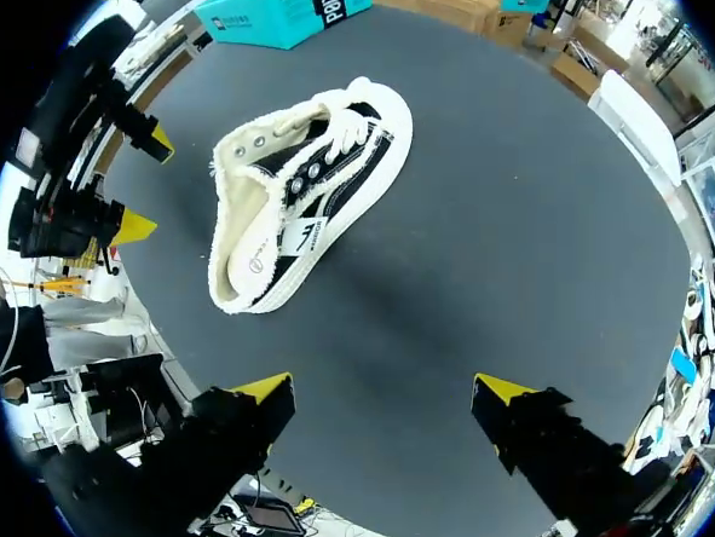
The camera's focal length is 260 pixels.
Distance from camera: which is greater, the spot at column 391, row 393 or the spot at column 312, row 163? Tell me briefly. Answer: The spot at column 391, row 393.
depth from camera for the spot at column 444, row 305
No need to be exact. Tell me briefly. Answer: Around 22 cm.
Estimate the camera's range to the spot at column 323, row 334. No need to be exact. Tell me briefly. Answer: Estimated at 23 cm.
